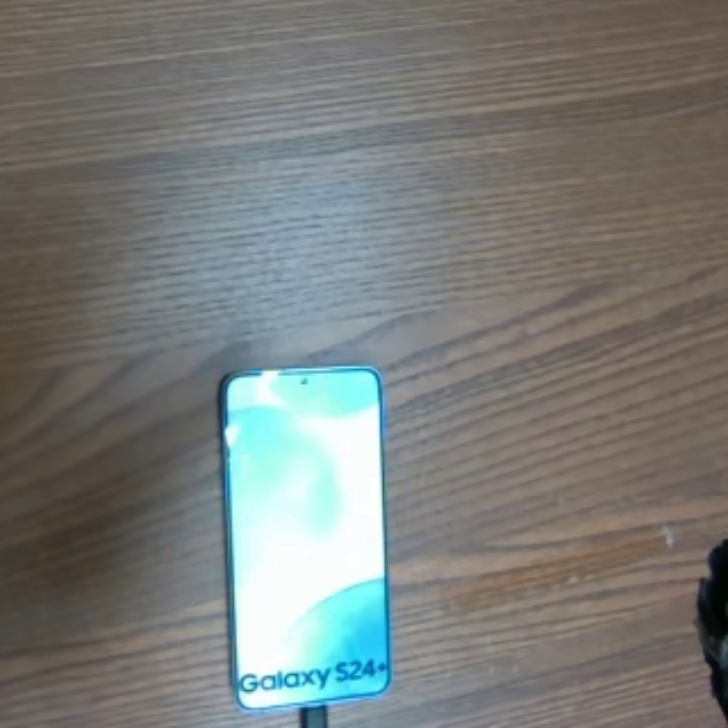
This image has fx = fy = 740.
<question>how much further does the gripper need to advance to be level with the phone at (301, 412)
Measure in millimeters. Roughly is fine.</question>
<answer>217 millimetres.</answer>
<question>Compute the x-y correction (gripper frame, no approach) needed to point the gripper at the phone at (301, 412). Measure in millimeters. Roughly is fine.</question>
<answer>Left 2 millimetres, down 117 millimetres.</answer>
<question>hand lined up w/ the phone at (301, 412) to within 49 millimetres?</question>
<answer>No.</answer>
